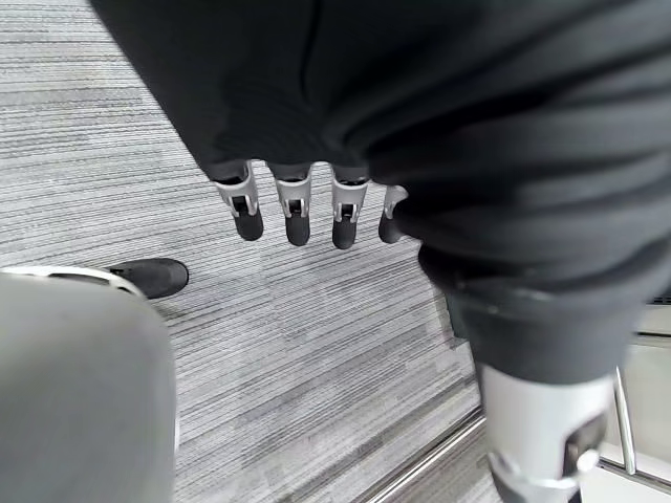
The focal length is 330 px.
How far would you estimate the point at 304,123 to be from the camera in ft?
0.235

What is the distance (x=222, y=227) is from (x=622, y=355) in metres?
0.591

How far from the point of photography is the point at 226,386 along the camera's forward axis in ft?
1.922

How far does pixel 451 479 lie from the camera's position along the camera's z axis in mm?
862

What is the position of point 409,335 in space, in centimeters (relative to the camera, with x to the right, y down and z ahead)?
(16.4, 15.9, 79.8)

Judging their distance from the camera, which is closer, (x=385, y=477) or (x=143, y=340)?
(x=143, y=340)

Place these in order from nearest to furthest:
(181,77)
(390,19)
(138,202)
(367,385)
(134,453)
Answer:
(390,19) → (181,77) → (134,453) → (138,202) → (367,385)

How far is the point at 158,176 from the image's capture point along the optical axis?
533 millimetres

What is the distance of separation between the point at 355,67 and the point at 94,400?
0.134 meters

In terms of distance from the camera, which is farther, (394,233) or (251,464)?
(251,464)

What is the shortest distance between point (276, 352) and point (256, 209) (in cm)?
51.1

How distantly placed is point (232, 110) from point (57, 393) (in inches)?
4.26

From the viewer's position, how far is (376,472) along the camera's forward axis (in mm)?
751

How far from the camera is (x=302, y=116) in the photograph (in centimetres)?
6.9

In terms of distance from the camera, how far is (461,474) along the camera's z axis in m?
0.883

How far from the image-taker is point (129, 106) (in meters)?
0.514

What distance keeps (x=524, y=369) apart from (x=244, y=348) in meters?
0.592

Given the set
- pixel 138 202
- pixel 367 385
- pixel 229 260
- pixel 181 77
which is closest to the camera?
pixel 181 77

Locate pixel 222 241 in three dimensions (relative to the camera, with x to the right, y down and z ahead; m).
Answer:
(-0.213, -0.053, 0.582)

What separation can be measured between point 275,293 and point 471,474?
2.479 ft

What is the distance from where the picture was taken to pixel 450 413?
86.9 cm

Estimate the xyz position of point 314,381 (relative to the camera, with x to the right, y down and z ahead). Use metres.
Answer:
(-0.058, 0.228, 0.671)

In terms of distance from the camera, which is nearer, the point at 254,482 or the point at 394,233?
the point at 394,233
